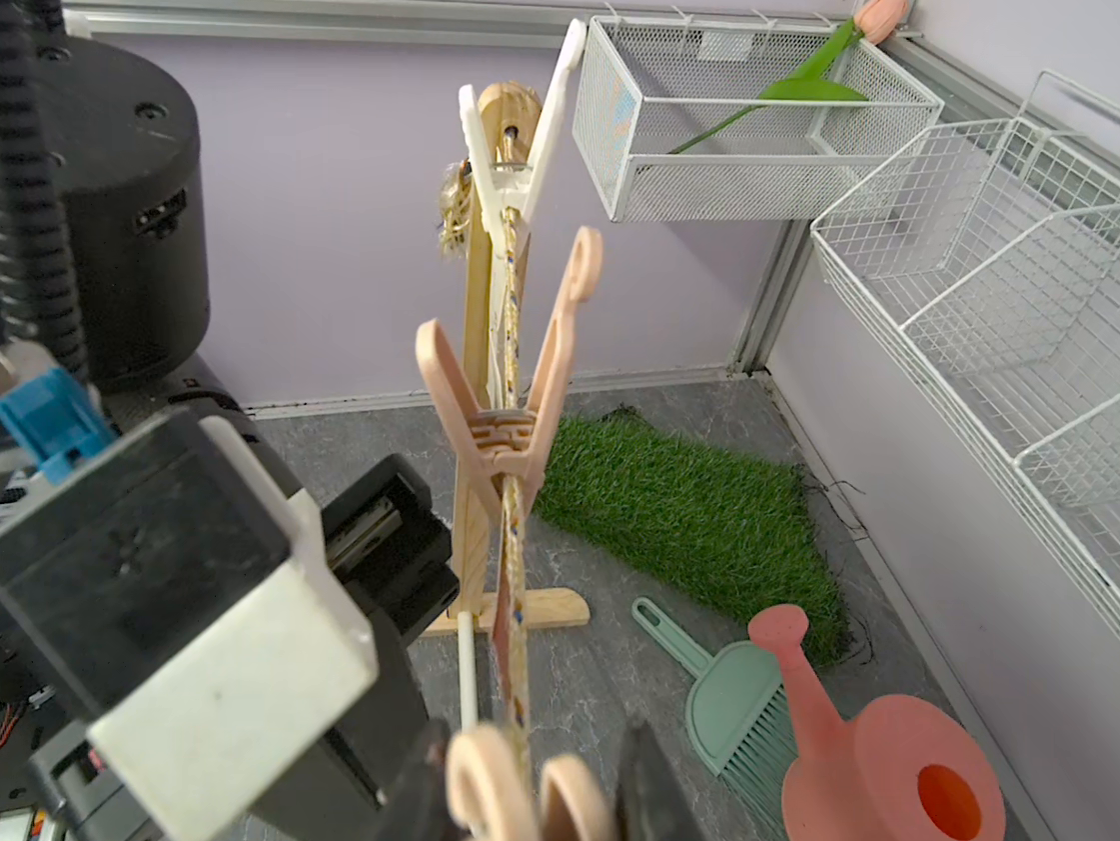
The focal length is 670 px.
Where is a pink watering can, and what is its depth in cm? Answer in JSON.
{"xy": [895, 808], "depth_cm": 40.8}
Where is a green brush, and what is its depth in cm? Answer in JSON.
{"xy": [735, 704], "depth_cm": 55.9}
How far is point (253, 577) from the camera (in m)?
0.088
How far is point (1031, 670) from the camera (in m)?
0.538
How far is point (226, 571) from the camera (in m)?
0.087
